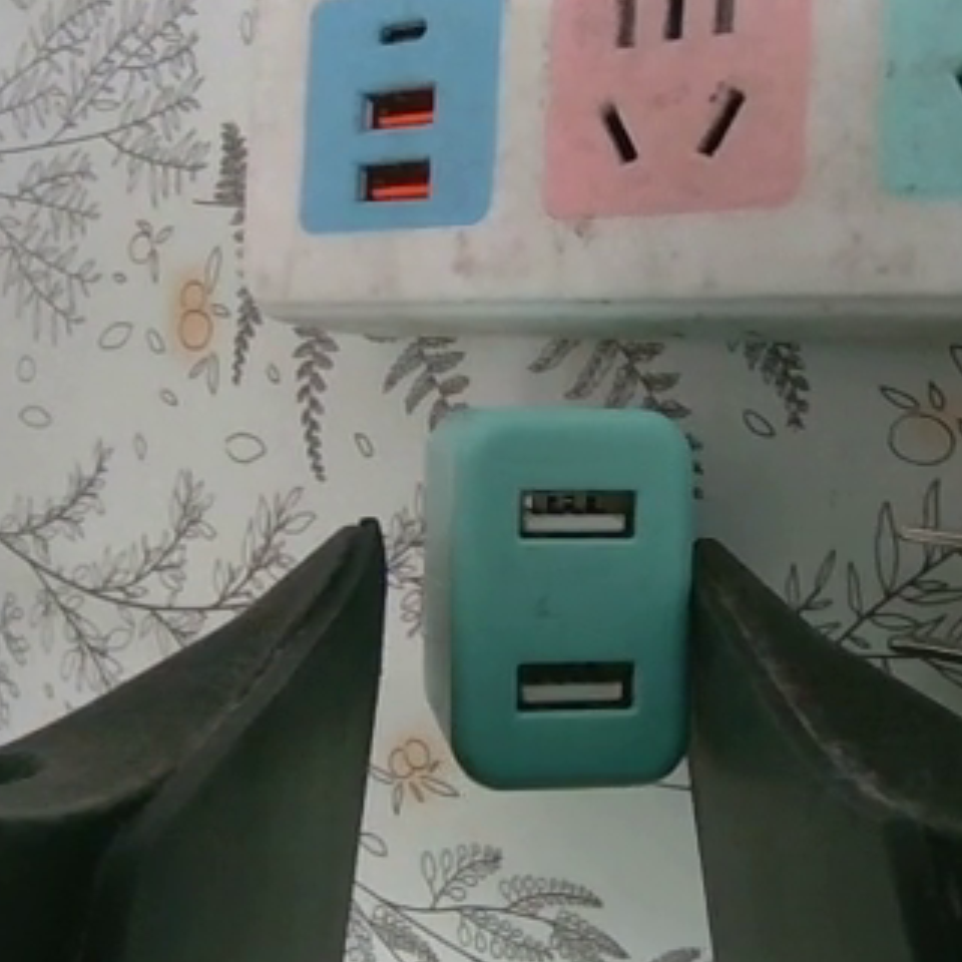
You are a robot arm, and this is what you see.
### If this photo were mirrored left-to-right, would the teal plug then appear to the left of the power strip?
No

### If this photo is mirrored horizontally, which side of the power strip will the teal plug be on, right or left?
Right

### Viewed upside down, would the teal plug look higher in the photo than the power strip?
Yes

